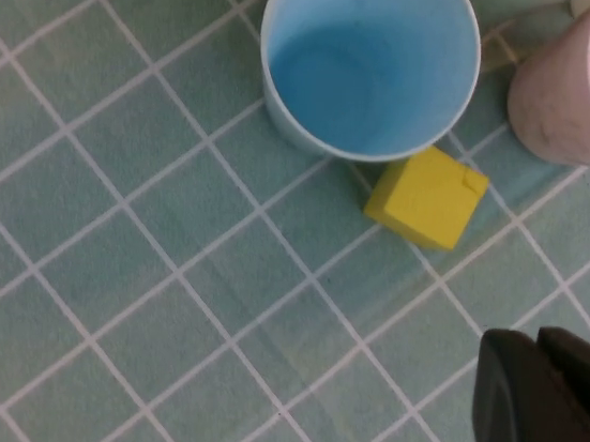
Can you estimate how wide the yellow cube @ (427, 195) actually is?
42 mm
